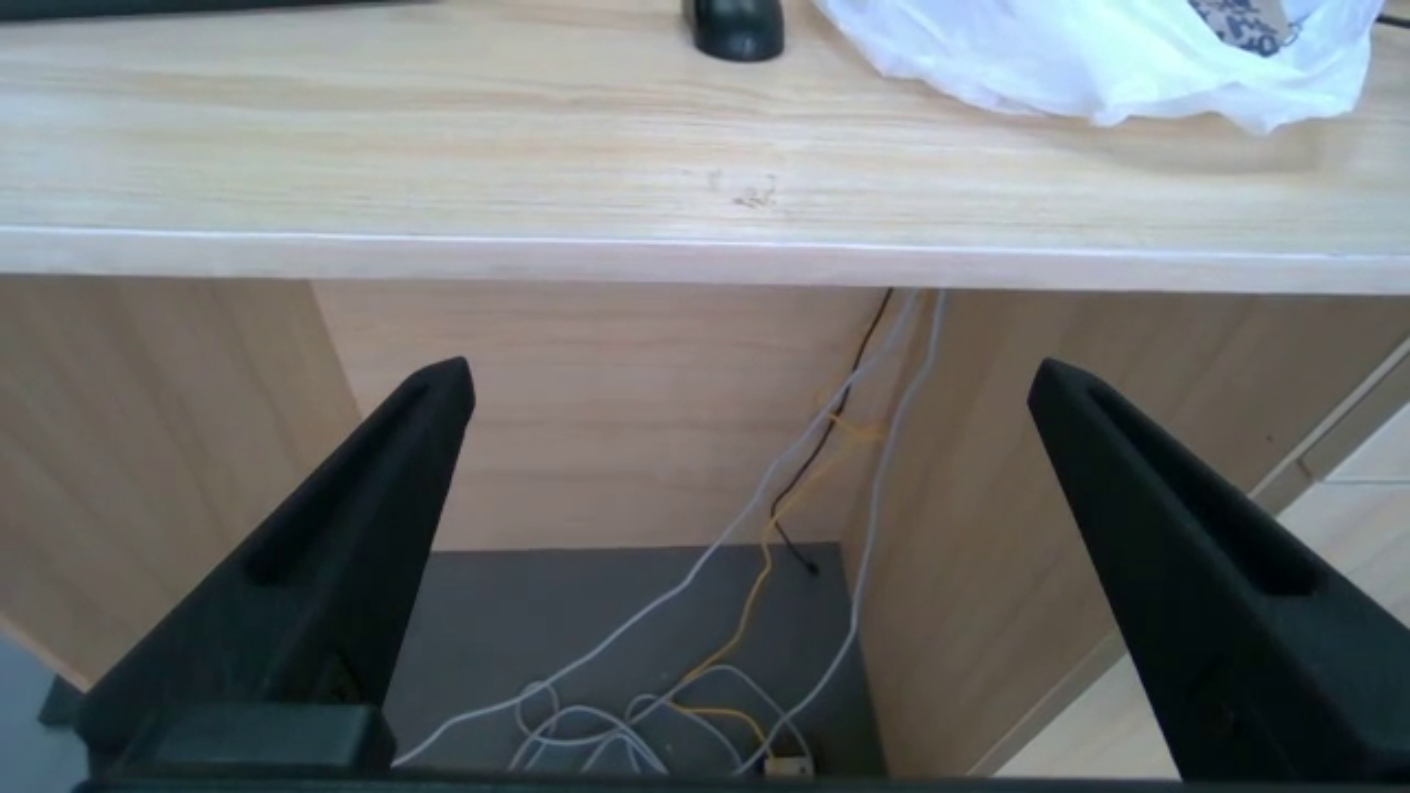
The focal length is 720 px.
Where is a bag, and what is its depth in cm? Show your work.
Position in the image: (1104, 62)
Edges: (875, 67), (1367, 67)
Size in pixels = 1367 − 875 = 492 px
True size ≈ 23.4 cm
Distance from the camera = focal length × true size / size in pixels = 720 × 23.4 / 492 = 34.2 cm
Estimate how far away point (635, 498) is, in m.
1.16
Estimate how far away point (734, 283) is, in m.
0.29
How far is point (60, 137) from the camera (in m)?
0.32
